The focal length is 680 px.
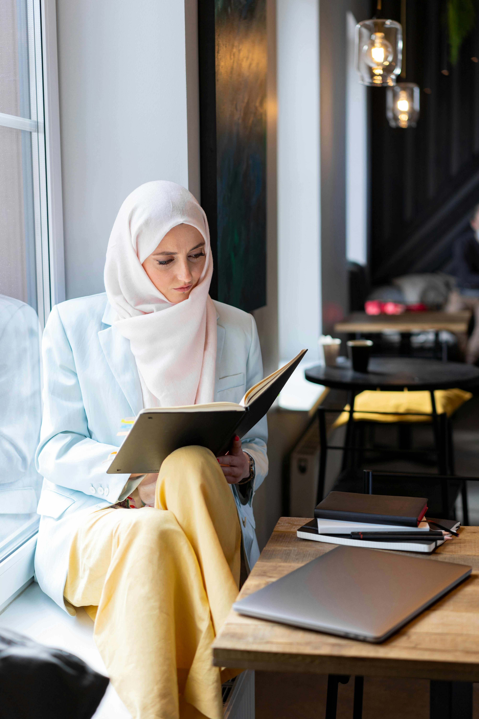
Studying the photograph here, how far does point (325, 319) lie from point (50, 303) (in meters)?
2.61

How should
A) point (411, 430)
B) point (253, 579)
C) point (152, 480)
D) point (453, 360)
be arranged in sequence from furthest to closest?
point (453, 360), point (411, 430), point (152, 480), point (253, 579)

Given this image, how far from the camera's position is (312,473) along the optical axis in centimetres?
303

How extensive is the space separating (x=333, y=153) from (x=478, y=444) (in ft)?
6.94

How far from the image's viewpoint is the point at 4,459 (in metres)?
1.52

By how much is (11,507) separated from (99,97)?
1.05 m

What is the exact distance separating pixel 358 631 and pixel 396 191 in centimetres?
656

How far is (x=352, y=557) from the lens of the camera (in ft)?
3.28

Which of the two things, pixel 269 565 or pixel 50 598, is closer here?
pixel 269 565

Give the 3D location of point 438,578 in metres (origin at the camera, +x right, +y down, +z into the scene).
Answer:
(0.28, 0.30, 0.94)

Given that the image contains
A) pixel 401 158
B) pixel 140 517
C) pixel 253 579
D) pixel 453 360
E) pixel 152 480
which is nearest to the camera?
pixel 253 579

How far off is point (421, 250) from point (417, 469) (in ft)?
11.8

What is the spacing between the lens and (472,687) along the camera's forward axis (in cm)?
108

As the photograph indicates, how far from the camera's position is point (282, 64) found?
367 cm

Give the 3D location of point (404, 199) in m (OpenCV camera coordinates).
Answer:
(1.66, -1.61, 6.84)

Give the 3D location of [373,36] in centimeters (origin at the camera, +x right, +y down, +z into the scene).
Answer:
(52, -125, 263)

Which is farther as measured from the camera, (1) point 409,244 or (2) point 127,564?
(1) point 409,244

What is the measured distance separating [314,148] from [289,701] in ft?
9.13

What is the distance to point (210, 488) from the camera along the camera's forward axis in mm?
1184

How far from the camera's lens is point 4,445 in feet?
4.97

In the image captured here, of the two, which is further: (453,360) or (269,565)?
(453,360)

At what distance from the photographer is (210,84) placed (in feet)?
5.95

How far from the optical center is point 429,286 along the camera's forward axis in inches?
251
